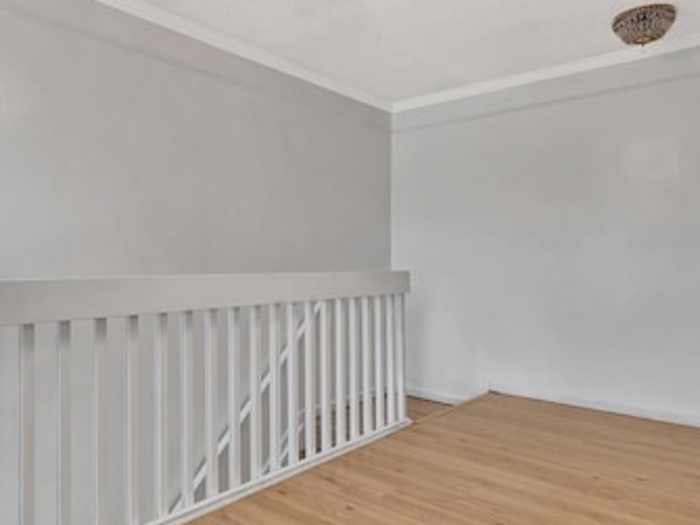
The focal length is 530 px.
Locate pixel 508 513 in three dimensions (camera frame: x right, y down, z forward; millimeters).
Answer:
(619, 1009, 2231)

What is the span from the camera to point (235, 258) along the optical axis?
3.47 m

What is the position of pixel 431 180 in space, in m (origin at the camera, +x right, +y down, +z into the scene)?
(0.66, -0.70, 4.69)

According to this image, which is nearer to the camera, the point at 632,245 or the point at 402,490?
the point at 402,490

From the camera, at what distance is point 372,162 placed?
4.70 m

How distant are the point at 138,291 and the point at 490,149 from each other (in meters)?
3.24

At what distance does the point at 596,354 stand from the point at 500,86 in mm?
2095

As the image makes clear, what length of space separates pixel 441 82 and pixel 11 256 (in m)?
3.34

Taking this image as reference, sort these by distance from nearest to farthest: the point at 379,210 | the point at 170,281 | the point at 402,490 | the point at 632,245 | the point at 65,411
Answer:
the point at 65,411, the point at 170,281, the point at 402,490, the point at 632,245, the point at 379,210

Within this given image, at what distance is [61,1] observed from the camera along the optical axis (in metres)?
2.50

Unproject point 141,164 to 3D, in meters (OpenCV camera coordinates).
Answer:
(-1.19, -0.55, 2.89)

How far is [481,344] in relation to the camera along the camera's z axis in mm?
4395

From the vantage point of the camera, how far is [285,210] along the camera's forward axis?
12.6ft

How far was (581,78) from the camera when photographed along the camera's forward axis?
3944 mm

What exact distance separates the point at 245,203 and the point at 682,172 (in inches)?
110

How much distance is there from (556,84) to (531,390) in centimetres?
223

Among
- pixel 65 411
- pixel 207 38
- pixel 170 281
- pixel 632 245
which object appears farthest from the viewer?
pixel 632 245

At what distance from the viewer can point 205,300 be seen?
2.17 metres

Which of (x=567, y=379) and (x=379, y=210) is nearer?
(x=567, y=379)

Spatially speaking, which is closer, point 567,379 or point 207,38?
point 207,38

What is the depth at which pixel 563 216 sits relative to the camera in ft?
13.3

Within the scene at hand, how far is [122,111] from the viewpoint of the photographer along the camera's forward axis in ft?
9.14

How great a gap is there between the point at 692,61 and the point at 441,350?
2605mm
